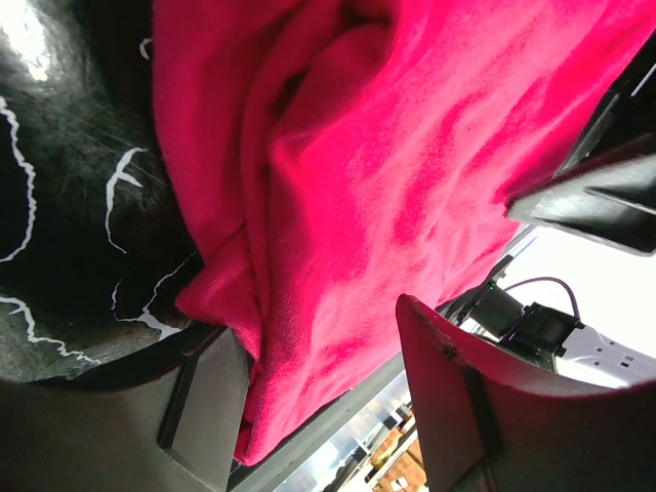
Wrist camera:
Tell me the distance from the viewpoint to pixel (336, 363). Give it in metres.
Roughly 0.155 metres.
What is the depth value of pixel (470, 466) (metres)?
Roughly 0.074 metres.
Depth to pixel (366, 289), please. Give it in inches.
Roughly 5.4 inches.
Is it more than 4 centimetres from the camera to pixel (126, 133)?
Yes.
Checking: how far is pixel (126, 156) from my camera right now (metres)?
Roughly 0.081 metres.
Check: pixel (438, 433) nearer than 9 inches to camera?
Yes.
